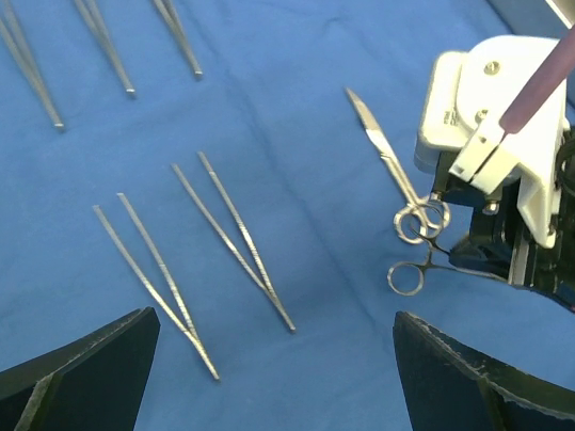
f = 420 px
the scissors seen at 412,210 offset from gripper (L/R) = Right by 10.0 centimeters
